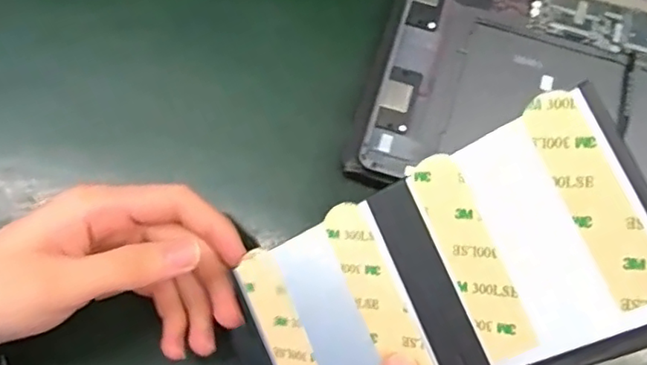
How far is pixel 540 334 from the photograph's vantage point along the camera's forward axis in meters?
0.21

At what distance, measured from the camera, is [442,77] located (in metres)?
0.33

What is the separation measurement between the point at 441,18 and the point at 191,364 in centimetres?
23.8

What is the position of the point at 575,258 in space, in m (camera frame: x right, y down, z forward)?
(0.090, 0.027, 0.205)

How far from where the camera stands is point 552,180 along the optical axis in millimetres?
207

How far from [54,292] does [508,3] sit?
27.8 cm

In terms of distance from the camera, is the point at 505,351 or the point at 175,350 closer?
the point at 505,351

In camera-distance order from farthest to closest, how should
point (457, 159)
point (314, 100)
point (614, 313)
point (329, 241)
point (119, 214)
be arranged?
point (314, 100), point (119, 214), point (329, 241), point (457, 159), point (614, 313)

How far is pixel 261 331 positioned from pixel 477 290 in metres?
0.10

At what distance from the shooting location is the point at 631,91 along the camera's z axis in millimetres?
322

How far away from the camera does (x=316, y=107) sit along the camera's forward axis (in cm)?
34.8

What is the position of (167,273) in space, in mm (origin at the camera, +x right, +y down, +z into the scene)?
(-69, 41, 270)

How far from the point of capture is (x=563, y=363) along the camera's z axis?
0.684ft

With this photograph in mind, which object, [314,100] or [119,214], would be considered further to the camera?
[314,100]

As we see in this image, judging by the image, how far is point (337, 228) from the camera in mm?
249

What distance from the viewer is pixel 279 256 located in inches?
10.38

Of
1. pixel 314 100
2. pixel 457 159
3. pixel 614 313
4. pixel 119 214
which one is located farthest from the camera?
pixel 314 100

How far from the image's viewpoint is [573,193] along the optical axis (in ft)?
0.67

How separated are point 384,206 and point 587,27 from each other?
18.4 cm

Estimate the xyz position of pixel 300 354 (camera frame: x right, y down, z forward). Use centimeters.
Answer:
(-1.0, 7.5, 26.0)

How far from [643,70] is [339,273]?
0.709ft
